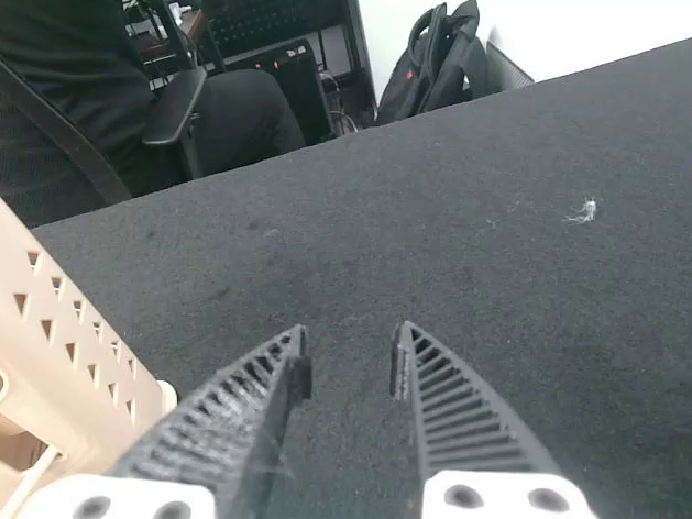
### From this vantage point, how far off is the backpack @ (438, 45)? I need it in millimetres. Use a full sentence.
The backpack @ (438, 45) has a depth from the camera of 923 millimeters.

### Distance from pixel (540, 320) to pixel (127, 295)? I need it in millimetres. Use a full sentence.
Pixel (127, 295) and pixel (540, 320) are 272 millimeters apart.

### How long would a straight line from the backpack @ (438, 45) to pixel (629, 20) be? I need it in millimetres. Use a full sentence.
The actual distance between the backpack @ (438, 45) and pixel (629, 20) is close to 364 millimeters.

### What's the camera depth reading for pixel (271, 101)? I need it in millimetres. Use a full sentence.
In this image, the depth of pixel (271, 101) is roughly 891 millimeters.

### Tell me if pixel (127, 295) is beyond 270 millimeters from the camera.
yes

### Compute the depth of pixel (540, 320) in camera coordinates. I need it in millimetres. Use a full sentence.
Relative to the camera, pixel (540, 320) sits at a depth of 266 millimeters.

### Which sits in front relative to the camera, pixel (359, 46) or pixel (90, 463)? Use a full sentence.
Between pixel (359, 46) and pixel (90, 463), the lens is nearest to pixel (90, 463).

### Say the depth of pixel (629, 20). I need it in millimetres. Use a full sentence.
Pixel (629, 20) appears at a camera distance of 625 millimeters.

